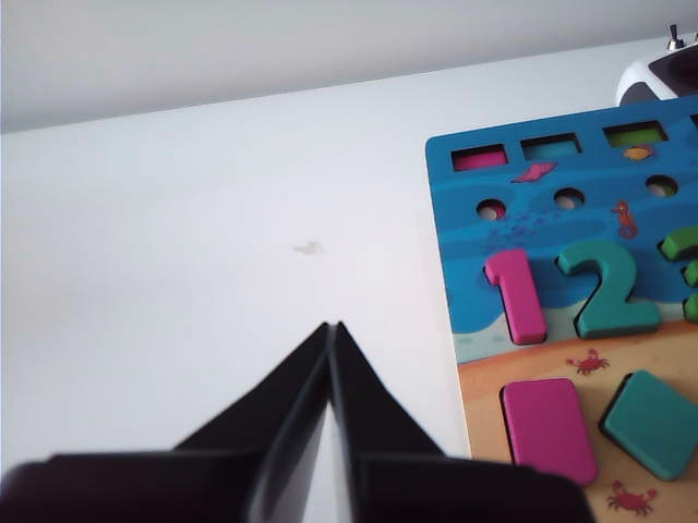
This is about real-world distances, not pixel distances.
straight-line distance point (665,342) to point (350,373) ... 13 centimeters
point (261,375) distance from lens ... 24 centimeters
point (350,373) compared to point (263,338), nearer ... Point (350,373)
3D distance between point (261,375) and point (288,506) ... 14 centimeters
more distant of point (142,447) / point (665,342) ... Point (142,447)
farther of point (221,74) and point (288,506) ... Point (221,74)
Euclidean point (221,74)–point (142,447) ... 40 centimeters
